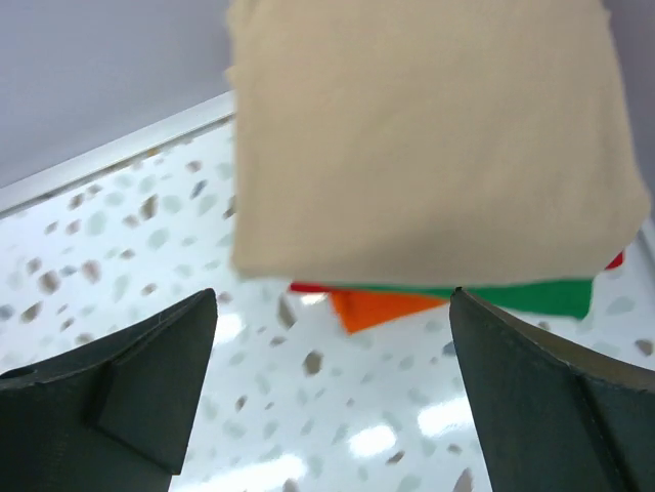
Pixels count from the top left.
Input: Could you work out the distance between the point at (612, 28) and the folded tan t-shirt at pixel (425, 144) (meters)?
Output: 0.197
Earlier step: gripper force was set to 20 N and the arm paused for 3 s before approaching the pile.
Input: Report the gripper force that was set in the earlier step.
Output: The gripper force was set to 20 N.
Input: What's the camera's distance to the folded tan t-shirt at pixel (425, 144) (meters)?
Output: 0.240
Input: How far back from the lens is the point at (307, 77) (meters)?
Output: 0.252
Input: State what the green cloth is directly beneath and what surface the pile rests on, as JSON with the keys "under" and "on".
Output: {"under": "tan cloth", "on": "white speckled surface"}
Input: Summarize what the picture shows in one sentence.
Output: Two dark gripper fingers are open in front of a pile of folded tan, green, orange and red cloth on a shiny white speckled surface.
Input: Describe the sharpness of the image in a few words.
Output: Slightly blurry and soft.
